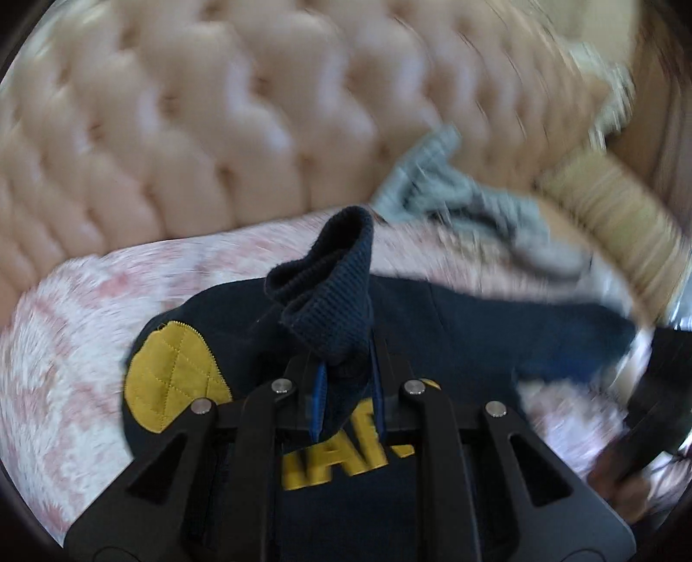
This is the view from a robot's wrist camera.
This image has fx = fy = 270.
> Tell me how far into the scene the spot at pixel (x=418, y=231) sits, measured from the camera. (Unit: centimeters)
That's 43.2 centimeters.
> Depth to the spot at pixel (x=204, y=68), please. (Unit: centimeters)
24.9 centimeters, roughly.
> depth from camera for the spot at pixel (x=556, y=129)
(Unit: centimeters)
Somewhere near 51.4 centimeters.
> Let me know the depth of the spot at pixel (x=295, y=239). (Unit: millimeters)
About 386 millimeters from the camera.
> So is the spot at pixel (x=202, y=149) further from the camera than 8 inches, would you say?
Yes.
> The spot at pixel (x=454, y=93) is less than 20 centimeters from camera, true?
No.
